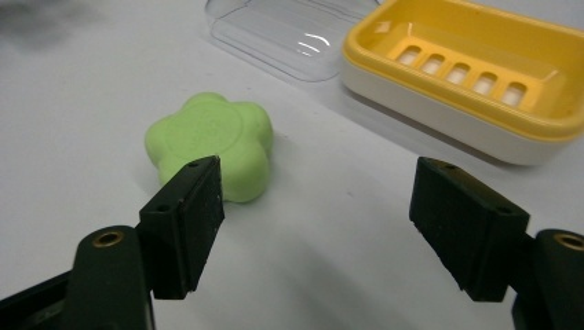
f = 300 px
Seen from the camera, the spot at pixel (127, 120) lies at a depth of 20.2 cm.
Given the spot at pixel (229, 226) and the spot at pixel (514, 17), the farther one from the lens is the spot at pixel (514, 17).
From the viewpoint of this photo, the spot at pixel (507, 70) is 19.3 cm away.
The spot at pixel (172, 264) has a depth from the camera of 6.7 cm.
